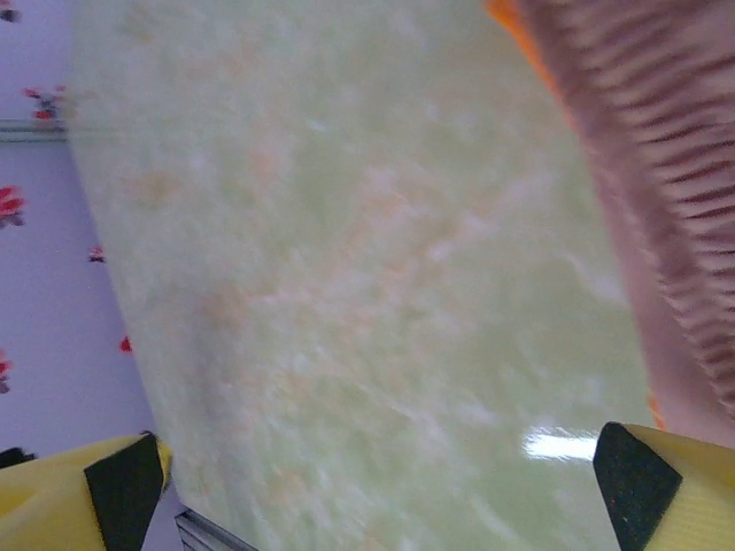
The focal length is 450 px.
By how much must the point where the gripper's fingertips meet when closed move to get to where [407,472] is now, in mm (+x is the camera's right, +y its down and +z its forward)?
(20, 80, 171)

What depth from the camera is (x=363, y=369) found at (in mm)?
274

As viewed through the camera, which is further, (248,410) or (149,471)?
(248,410)

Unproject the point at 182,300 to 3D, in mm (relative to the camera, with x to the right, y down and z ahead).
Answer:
(-211, 27, 498)

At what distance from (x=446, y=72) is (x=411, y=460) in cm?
20.6

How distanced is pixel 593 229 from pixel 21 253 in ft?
2.909

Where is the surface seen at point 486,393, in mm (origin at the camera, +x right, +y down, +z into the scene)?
(53, 54, 207)

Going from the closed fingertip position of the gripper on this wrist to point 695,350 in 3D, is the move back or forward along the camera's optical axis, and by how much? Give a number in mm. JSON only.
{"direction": "forward", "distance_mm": 47}

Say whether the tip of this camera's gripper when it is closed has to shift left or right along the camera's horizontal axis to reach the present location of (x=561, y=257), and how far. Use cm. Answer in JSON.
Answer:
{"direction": "right", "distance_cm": 6.9}

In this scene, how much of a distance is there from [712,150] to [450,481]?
0.627 ft

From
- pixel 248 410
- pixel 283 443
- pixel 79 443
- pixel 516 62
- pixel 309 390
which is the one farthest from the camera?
pixel 79 443

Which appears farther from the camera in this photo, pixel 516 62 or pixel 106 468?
pixel 516 62

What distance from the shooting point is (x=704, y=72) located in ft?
0.405

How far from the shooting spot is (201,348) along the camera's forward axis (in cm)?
48.5

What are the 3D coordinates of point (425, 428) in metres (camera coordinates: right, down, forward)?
(0.030, 0.083, 0.244)

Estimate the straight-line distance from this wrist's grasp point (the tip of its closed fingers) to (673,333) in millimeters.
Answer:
110

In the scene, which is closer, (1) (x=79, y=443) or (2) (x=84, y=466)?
(2) (x=84, y=466)

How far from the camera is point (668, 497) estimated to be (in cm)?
7.2

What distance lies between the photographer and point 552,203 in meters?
0.164

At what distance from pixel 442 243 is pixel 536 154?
0.059 m

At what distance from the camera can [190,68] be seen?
0.359 metres

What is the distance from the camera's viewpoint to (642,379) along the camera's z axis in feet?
0.504

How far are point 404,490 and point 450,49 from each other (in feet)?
0.787

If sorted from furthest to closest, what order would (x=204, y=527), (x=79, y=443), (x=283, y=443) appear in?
(x=79, y=443), (x=204, y=527), (x=283, y=443)

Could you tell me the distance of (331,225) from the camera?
0.266 m

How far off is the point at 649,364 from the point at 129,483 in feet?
0.512

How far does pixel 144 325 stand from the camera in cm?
65.5
